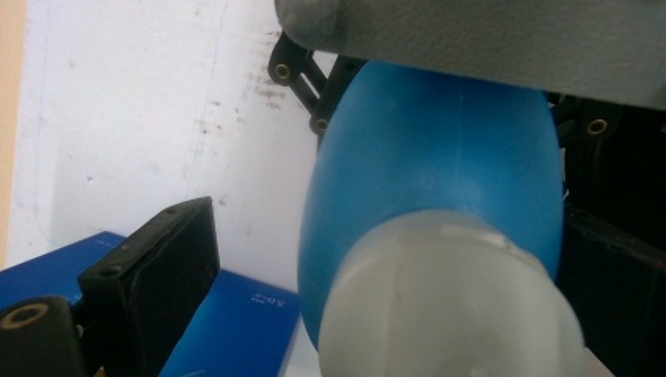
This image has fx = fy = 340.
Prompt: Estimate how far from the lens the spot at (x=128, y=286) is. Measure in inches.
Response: 2.5 inches

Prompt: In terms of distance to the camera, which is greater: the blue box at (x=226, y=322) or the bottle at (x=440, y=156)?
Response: the blue box

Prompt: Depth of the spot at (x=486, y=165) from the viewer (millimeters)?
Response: 70 millimeters

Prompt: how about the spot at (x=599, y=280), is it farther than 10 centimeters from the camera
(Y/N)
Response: N

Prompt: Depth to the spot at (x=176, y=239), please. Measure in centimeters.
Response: 8.0 centimeters

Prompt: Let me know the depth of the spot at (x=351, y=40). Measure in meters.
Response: 0.058 meters

